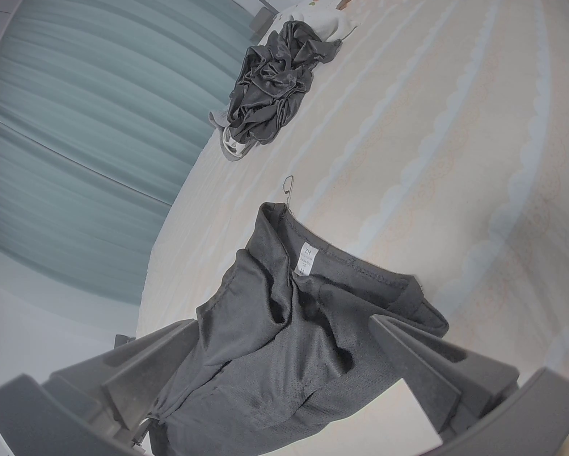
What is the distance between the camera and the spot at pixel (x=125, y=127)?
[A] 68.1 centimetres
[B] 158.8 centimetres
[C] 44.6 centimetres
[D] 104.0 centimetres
D
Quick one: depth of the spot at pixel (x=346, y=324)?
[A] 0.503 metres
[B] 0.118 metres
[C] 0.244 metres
B
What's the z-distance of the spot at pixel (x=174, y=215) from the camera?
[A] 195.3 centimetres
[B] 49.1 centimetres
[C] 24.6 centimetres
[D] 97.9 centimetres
D
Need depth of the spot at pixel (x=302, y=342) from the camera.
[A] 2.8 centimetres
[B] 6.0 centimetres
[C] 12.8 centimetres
C
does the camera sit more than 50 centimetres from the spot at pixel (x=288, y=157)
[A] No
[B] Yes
A
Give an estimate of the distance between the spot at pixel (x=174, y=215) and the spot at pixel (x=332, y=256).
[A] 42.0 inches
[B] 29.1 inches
A
